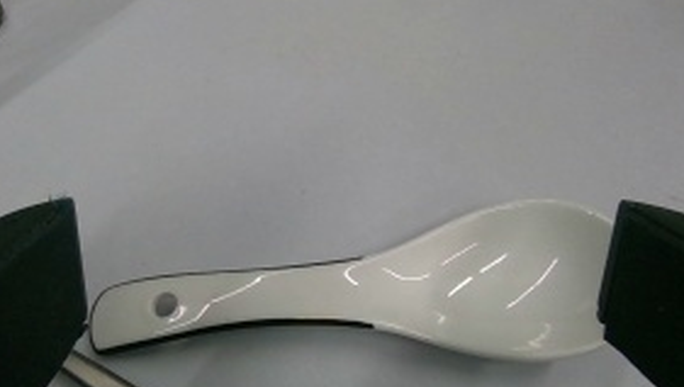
The distance separating the surface at (383,71) and the surface at (346,380) is roughly 11 cm.
The camera sees the surface at (383,71) at a depth of 20 cm.
The white ceramic spoon @ (388,285) lies at roughly 14 cm from the camera.
The estimated distance from the white ceramic spoon @ (388,285) to the surface at (135,278) is 7 cm.
Ranking the surface at (536,217) and the surface at (446,181) by depth, the farther comes out as the surface at (446,181).
